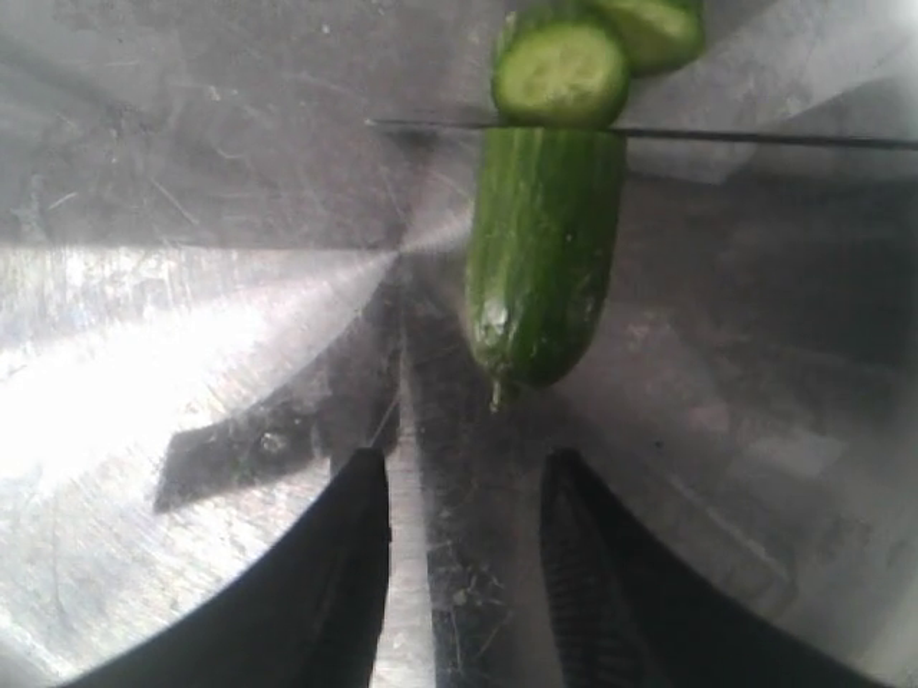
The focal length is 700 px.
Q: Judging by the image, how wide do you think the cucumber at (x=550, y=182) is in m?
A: about 0.022 m
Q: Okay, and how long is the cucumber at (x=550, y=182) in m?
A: about 0.040 m
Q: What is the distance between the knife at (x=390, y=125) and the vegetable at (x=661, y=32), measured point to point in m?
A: about 0.051 m
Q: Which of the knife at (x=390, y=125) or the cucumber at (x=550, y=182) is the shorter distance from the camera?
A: the cucumber
